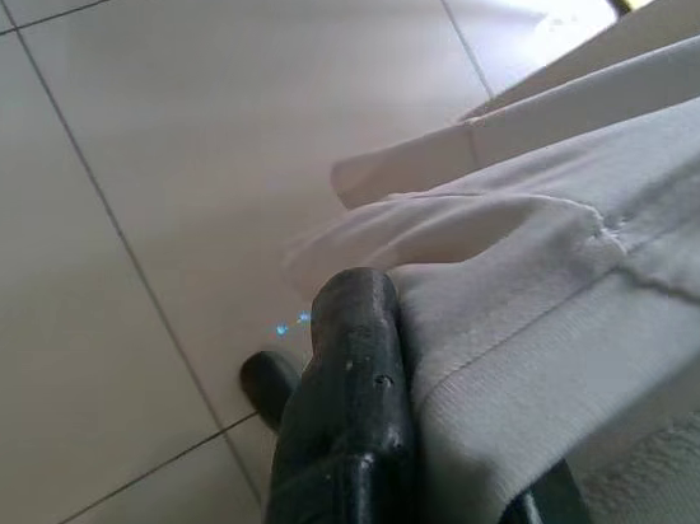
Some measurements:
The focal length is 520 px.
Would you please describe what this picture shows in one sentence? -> A black gripper is at a piece of pale, stitched cloth, with a light tiled floor below.
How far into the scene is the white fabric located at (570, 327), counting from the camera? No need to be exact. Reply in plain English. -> Its depth is about 6 cm.
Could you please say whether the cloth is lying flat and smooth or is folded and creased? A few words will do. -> Folded and creased
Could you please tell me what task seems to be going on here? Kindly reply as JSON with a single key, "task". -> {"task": "handling a piece of light-coloured fabric with a black gripper"}
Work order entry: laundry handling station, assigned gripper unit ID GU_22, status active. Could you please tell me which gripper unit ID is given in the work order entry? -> GU_22
